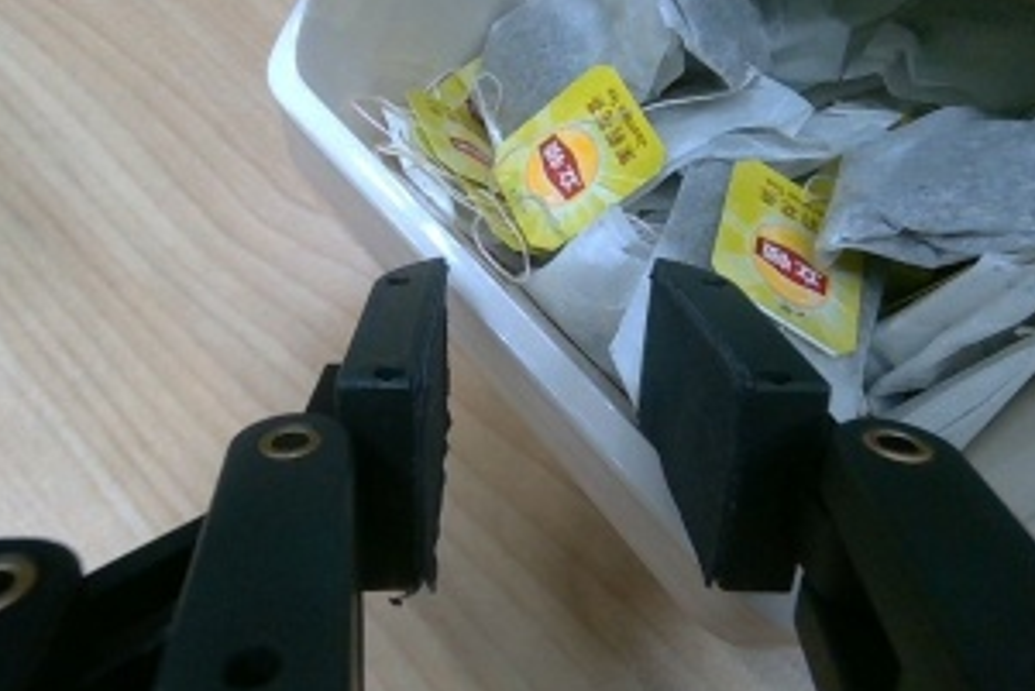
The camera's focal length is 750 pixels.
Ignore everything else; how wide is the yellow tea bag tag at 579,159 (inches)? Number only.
1.3
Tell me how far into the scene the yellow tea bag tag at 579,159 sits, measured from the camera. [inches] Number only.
6.3
